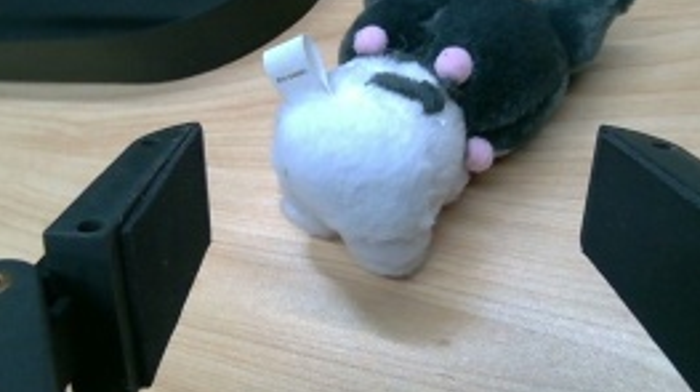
### For this image, determine the depth of the white tag. Answer in m. Round it. Answer in a sentence.
From the lens, the white tag is about 0.14 m away.

### How about the white tag, does it exceed 0.03 m across? Reply YES or NO.
NO.

